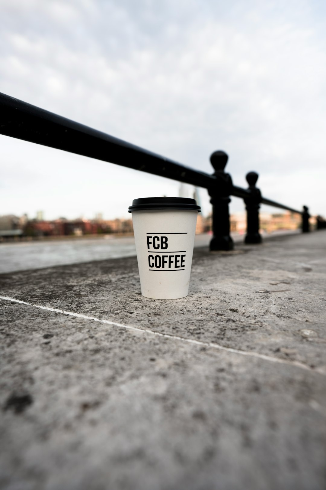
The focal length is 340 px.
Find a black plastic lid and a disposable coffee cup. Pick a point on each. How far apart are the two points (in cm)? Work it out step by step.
Black plastic lid: at (164, 204), depth ≈ 43.3 cm
Disposable coffee cup: at (164, 244), depth ≈ 45.0 cm
Gap in the image plane ≈ 5.2 cm
Depth gap = 45.0 - 43.3 = 1.7 cm
Distance = √(gap in the image plane² + depth gap²) = √(5.2² + 1.7²) = 5.5 cm
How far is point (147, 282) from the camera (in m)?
0.47
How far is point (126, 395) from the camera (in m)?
0.25
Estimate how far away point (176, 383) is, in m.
0.27
